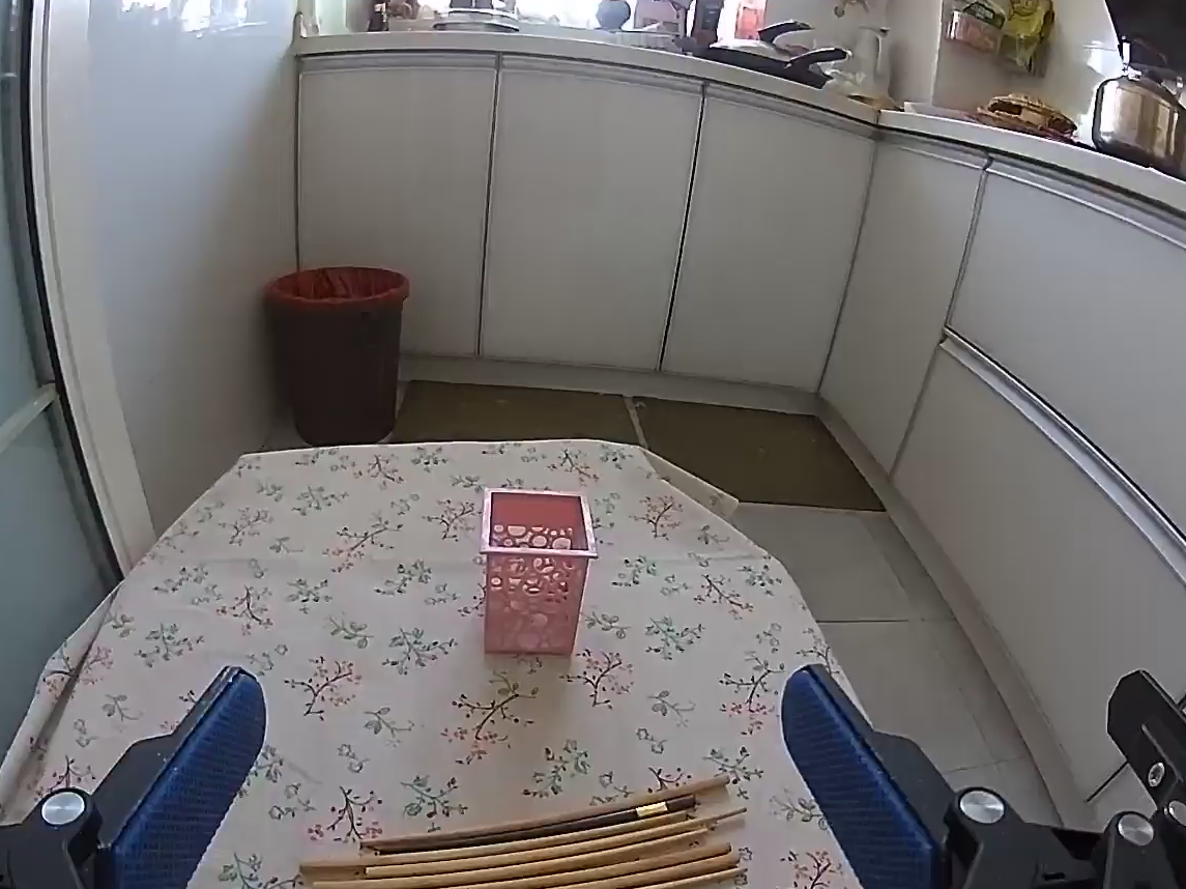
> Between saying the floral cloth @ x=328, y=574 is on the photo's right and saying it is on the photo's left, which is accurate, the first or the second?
The second
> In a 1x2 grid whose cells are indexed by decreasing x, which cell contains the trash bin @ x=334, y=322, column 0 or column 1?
Column 1
